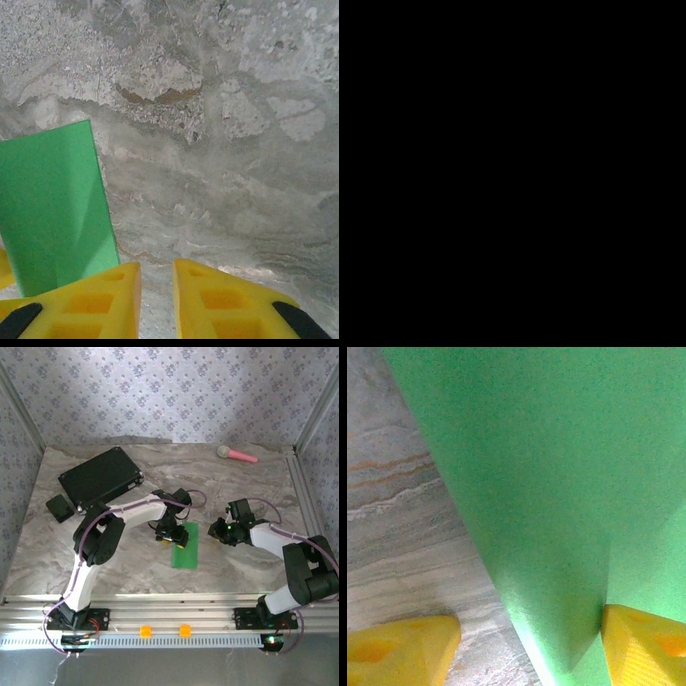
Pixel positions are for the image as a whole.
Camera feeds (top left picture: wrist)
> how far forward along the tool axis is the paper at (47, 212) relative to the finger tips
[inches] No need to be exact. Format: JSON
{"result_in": 3}
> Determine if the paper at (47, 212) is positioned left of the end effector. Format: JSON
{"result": true}
